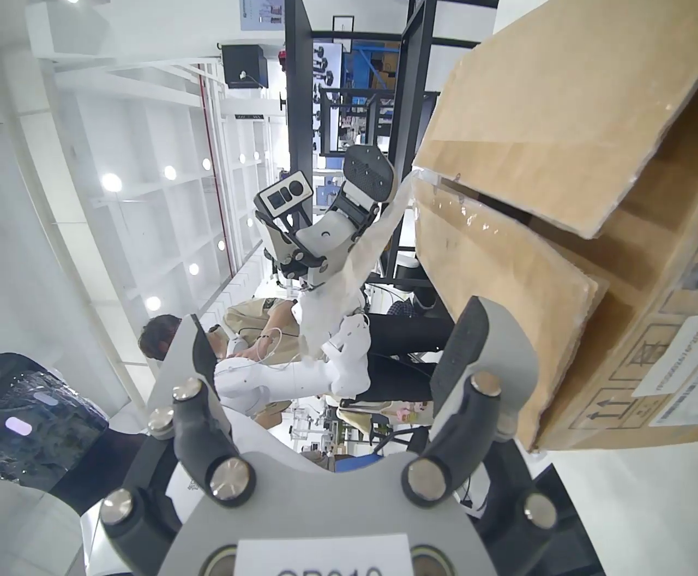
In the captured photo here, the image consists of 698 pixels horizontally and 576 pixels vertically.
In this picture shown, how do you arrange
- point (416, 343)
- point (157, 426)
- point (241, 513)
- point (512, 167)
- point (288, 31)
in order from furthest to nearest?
point (416, 343), point (288, 31), point (512, 167), point (157, 426), point (241, 513)

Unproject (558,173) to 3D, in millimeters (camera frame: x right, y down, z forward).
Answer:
(93, -48, 104)

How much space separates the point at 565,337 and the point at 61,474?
0.619m

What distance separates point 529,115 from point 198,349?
198 mm

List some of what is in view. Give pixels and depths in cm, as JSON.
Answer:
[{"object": "box", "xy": [545, 137], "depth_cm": 11.8}]

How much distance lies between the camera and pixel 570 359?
0.110m

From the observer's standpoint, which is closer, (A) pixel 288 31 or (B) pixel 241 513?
(B) pixel 241 513

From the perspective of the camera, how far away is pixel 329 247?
0.256m

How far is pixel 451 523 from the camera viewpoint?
49 millimetres

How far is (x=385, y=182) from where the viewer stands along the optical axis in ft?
0.725

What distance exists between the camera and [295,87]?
0.696m

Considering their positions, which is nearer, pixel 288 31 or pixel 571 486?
pixel 571 486

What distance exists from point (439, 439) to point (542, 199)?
11.1 cm

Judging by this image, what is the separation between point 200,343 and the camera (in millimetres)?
99

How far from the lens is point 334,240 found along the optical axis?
258mm

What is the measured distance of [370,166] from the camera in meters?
0.225

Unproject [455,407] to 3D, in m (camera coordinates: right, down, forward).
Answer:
(0.031, 0.032, 0.069)

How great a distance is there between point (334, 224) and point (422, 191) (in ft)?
0.473
